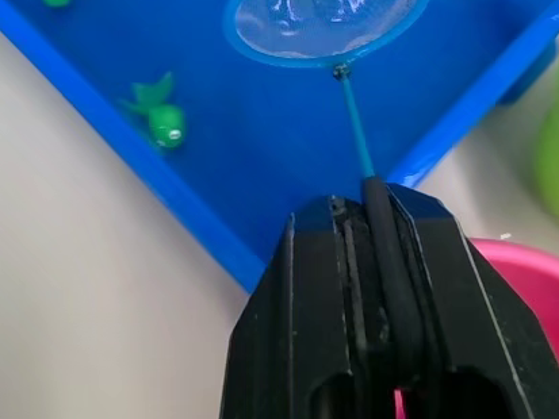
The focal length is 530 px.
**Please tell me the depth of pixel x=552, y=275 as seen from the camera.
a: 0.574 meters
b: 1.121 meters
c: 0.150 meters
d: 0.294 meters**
c

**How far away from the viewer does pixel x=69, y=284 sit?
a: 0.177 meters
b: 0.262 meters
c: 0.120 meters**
b

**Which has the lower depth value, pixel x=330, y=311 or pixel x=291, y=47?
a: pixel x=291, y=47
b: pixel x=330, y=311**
b

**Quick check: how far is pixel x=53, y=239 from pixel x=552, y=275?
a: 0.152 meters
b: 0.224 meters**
b

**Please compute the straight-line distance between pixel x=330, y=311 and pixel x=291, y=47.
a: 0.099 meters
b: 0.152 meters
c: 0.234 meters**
b

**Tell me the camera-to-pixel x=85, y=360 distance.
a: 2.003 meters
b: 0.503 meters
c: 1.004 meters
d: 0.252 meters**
d

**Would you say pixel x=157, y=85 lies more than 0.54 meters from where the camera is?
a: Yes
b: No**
b

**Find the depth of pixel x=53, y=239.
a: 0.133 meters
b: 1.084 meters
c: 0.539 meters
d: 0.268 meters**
d

